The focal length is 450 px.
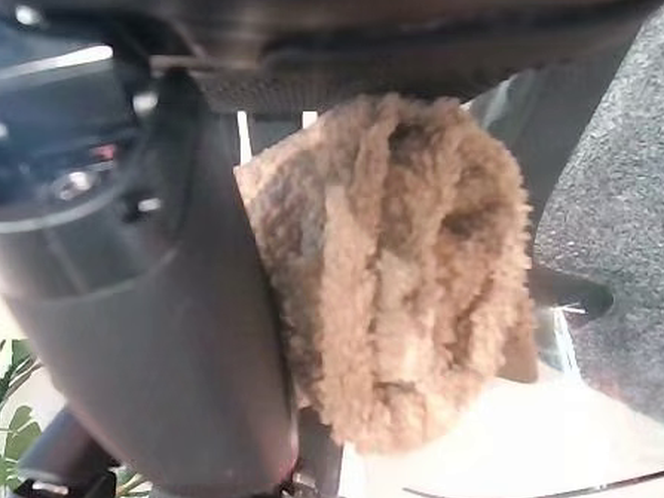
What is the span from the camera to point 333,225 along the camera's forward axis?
82 mm

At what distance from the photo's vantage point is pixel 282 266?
86 millimetres

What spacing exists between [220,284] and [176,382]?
0.061 feet

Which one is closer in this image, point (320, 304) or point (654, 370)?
point (320, 304)

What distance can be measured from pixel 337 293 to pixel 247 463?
0.128 feet

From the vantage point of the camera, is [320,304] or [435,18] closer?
[435,18]

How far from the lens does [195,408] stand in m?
0.08

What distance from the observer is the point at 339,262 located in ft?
0.27

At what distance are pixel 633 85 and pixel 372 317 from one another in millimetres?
571

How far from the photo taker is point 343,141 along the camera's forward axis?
80 mm

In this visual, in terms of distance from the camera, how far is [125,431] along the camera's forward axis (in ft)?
0.26

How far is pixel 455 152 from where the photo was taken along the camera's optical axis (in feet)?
0.27

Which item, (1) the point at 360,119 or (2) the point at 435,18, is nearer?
(2) the point at 435,18

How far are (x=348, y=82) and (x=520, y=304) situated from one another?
0.06 m

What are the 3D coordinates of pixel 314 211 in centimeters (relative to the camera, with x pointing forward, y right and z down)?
(8.3, -0.3, -0.7)

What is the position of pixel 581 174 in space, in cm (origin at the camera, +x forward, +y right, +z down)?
(56.5, 30.2, -9.1)

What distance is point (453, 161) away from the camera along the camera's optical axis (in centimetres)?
8.2
